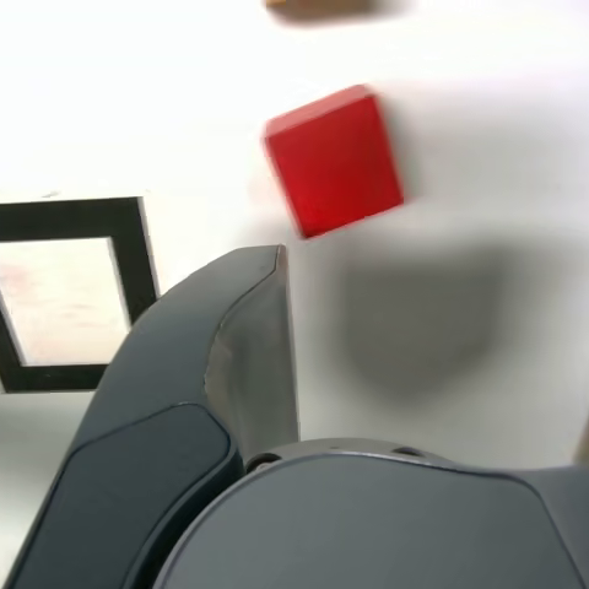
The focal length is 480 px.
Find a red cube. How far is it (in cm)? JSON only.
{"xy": [330, 153], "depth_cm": 16.3}
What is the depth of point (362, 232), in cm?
21.6
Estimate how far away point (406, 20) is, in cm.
17.7
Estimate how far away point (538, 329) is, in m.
0.239
